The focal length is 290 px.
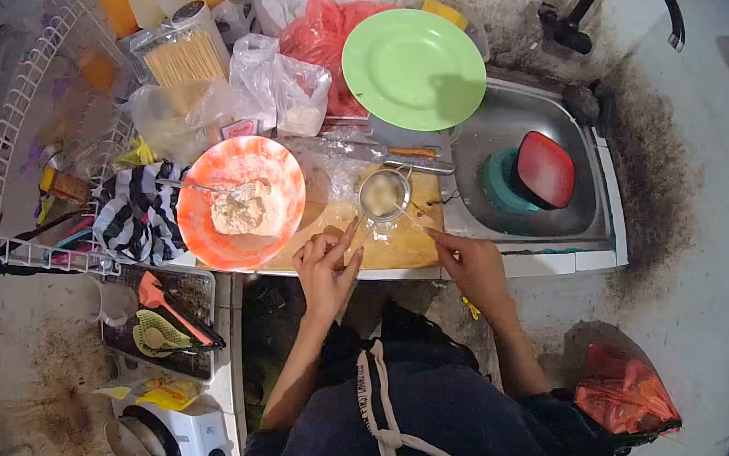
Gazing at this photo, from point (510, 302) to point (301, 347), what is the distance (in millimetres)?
284

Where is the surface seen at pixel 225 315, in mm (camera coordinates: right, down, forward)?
(-350, 224, 637)

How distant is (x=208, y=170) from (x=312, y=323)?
0.870ft

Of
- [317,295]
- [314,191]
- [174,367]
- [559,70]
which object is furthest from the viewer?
[174,367]

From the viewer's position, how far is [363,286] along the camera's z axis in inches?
52.49

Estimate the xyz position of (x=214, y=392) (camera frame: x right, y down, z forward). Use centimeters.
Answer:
(-38.9, 43.8, 58.2)

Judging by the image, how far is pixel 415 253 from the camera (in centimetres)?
42.4

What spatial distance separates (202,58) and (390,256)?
42.5 cm

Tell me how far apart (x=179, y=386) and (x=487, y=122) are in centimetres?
101.5

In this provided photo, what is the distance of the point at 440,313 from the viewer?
1.271 m

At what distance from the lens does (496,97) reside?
2.056 feet

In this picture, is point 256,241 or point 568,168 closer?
point 256,241

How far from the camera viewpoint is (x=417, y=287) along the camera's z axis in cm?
131.3

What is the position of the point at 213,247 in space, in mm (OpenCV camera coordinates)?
(-209, 28, 355)

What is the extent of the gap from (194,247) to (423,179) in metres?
0.354

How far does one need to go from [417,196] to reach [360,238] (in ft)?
0.365

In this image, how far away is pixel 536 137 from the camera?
0.514 m

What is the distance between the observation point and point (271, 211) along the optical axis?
0.420 metres

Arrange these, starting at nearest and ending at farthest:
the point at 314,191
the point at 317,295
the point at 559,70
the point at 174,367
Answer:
the point at 317,295 → the point at 314,191 → the point at 559,70 → the point at 174,367

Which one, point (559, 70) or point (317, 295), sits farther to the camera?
point (559, 70)

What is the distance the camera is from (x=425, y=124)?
333mm

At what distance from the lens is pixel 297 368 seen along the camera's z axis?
35.2cm

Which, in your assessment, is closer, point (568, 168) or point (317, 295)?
point (317, 295)
